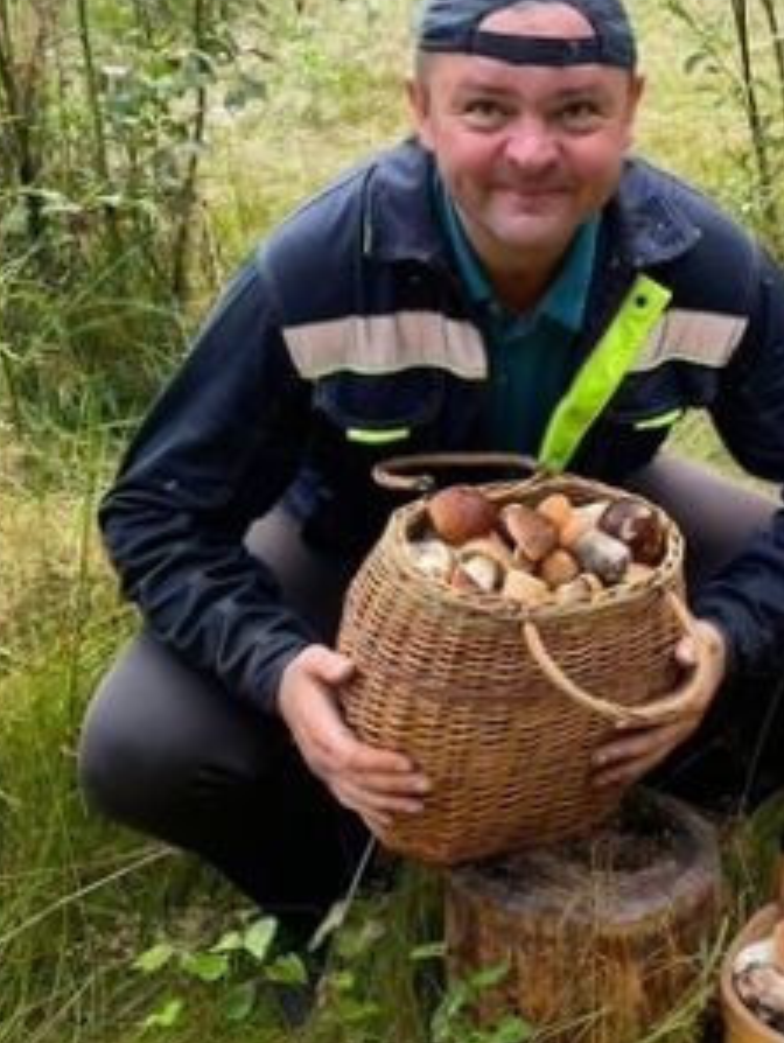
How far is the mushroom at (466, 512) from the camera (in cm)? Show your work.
Edges: (426, 515), (497, 515)
Physical span ~ 7.6 cm
Span in pixels = 497 - 426 = 71 px
Focal length ~ 1640 px
Distance from the camera = focal length * physical span / span in pixels = 1640 * 7.6 / 71 = 175.5 cm
